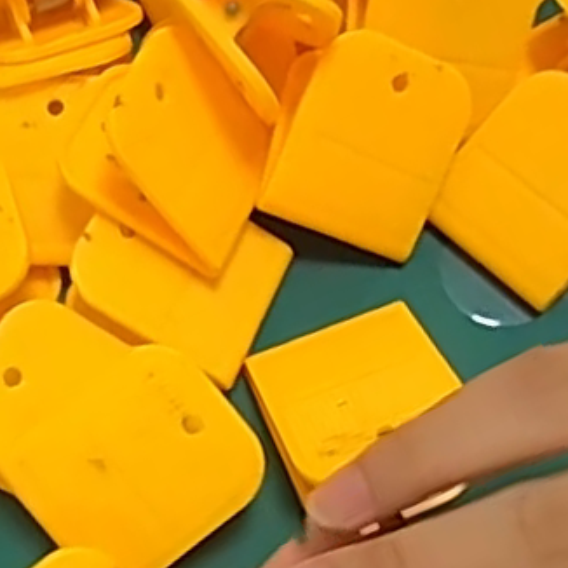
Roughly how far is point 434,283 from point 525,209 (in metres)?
0.032

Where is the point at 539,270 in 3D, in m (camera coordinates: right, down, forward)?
(0.070, -0.004, 0.293)

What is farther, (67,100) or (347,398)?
(67,100)

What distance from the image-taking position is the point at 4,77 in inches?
11.73

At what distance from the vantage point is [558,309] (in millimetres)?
299

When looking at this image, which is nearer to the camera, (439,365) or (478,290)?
(439,365)

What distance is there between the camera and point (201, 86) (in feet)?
0.909

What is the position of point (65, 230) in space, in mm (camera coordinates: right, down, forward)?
(-63, -15, 292)

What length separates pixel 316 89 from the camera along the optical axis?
0.927 feet

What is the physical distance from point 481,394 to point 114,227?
0.128m

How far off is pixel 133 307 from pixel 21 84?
0.077m

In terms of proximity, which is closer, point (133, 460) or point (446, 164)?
point (133, 460)

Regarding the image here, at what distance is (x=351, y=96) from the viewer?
28.5 centimetres

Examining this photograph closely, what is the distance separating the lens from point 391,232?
0.976ft

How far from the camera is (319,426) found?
0.263 m

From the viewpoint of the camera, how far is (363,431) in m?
0.258

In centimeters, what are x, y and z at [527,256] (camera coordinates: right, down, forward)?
(6.7, -0.7, 29.4)

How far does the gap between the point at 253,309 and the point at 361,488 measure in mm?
108

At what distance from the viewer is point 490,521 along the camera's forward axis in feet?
0.572

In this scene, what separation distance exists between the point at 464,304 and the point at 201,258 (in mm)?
79

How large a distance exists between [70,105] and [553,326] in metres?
0.152
